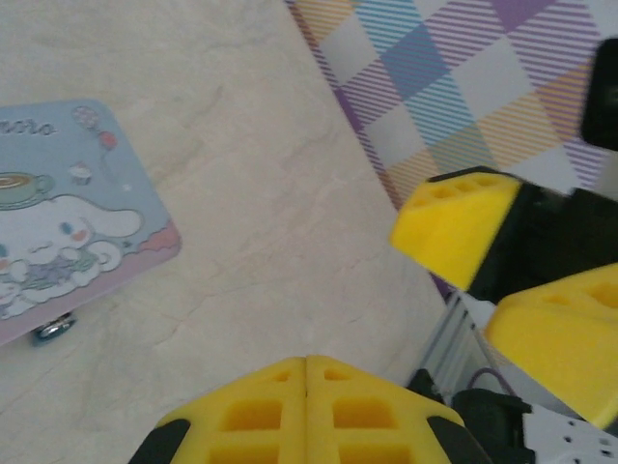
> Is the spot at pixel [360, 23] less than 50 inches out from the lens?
yes
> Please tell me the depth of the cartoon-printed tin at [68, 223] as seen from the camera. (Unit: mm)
about 233 millimeters
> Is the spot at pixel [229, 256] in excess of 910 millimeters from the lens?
no
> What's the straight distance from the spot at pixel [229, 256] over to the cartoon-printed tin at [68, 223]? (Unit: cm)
about 18.0 centimeters
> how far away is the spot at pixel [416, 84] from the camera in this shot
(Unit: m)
about 0.628 meters
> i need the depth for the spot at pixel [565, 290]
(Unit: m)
about 0.104 meters
